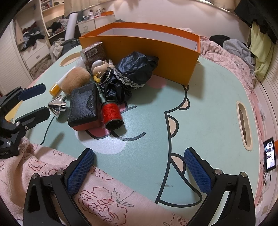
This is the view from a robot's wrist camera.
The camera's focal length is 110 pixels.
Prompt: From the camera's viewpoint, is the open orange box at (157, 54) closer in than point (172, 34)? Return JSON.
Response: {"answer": true}

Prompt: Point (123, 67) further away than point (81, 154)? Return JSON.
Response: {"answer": true}

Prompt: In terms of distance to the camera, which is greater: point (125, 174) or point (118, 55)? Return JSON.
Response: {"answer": "point (118, 55)"}

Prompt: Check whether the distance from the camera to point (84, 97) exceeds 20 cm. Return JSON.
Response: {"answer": false}

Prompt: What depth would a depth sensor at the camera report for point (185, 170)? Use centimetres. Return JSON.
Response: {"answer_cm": 9.9}

